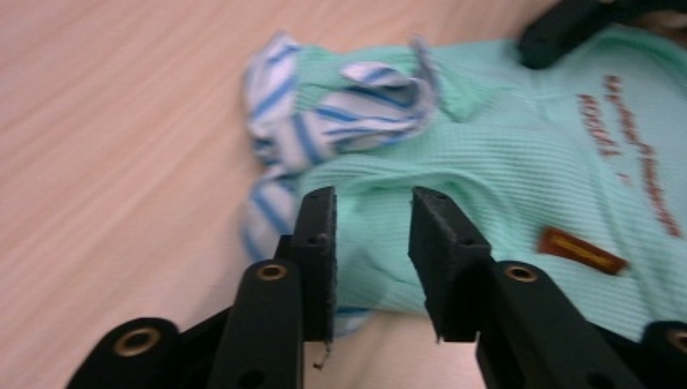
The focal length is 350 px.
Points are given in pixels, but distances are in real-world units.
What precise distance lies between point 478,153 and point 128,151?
0.160 meters

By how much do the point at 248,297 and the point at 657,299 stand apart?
17.4 cm

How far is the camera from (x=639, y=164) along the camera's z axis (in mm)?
175

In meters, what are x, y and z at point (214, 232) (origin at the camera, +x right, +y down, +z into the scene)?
(-0.055, 0.016, 0.149)

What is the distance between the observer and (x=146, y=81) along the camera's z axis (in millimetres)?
182

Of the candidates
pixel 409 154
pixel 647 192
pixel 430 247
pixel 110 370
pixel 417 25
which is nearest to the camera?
pixel 110 370

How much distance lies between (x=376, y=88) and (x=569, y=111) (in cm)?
11.0

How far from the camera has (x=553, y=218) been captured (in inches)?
6.06

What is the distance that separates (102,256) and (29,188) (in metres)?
0.049

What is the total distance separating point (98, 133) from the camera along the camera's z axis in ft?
0.547

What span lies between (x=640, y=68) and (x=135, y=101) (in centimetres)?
28.0

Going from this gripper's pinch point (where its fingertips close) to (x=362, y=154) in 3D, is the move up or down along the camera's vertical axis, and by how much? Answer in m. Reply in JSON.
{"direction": "up", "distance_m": 0.024}

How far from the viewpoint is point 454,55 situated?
0.202 m

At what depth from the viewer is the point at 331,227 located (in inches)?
3.32

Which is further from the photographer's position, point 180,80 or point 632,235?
point 180,80

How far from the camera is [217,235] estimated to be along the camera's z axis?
14.9cm

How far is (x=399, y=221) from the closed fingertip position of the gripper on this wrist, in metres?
0.031

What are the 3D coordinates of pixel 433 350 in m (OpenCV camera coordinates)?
(0.034, 0.060, 0.135)

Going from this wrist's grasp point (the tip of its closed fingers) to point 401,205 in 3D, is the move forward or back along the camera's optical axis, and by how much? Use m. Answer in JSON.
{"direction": "forward", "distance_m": 0.032}

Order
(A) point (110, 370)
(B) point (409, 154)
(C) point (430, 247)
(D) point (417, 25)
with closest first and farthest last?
(A) point (110, 370), (C) point (430, 247), (B) point (409, 154), (D) point (417, 25)

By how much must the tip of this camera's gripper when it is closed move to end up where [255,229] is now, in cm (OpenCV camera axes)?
(-4.4, 0.6, 2.4)

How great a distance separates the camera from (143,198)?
0.154 metres

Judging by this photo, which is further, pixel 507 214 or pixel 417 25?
pixel 417 25

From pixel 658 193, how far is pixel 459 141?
10.6 cm

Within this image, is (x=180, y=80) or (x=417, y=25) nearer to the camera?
(x=180, y=80)

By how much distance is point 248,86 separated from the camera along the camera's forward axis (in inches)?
7.02

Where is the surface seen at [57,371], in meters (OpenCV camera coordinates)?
(-0.102, 0.063, 0.124)
